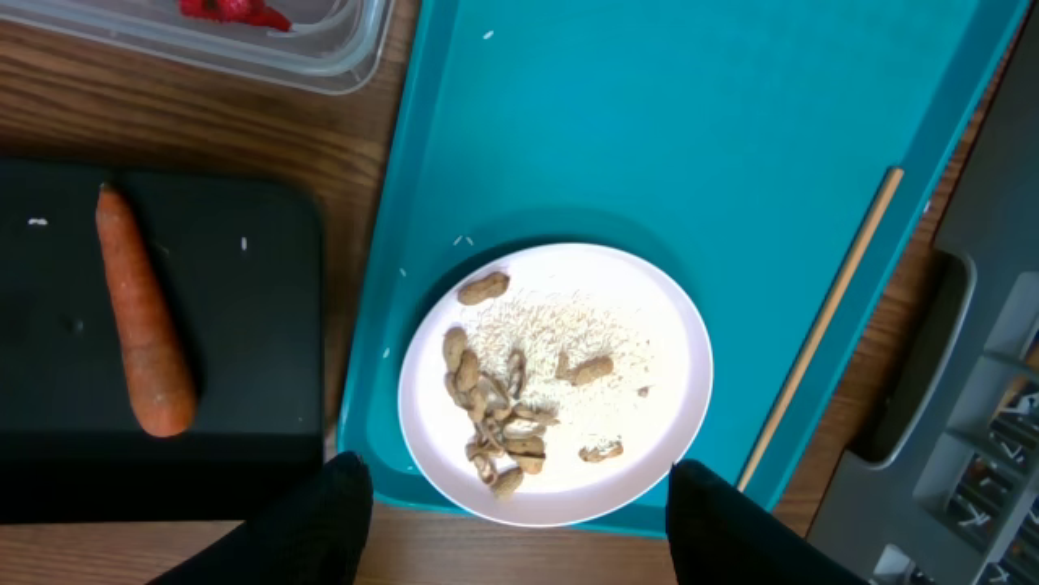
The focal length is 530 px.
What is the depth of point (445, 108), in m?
0.267
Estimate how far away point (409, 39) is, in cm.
25.6
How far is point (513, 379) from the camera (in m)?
0.312
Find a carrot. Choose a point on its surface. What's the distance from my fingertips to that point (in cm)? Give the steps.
Where the fingertips would meet: pixel (515, 480), depth ~ 9.5 cm
Carrot: pixel (159, 384), depth ~ 26.4 cm
Ahead = object depth - fingertip depth = 26.4 - 9.5 = 16.9 cm
Right of the fingertips ~ -18.1 cm
Down from the fingertips ~ 1.2 cm
Straight-line distance = sqrt(ahead**2 + right**2 + down**2) = sqrt(16.9**2 + (-18.1)**2 + 1.2**2) = 24.8 cm
